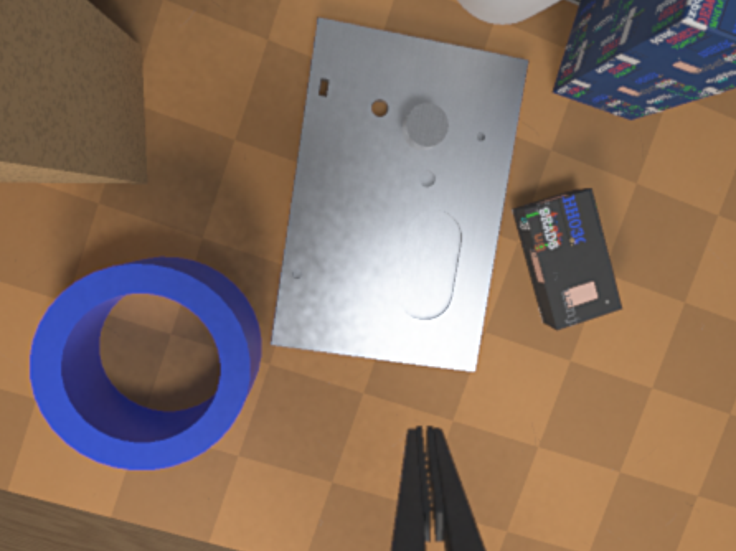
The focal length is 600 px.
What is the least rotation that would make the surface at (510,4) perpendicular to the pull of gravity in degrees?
84 degrees

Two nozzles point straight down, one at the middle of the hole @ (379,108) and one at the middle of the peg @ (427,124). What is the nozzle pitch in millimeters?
27 mm

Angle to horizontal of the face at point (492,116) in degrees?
0 degrees

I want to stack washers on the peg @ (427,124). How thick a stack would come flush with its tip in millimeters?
20 mm

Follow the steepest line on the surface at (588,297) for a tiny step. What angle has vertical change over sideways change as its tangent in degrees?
0 degrees

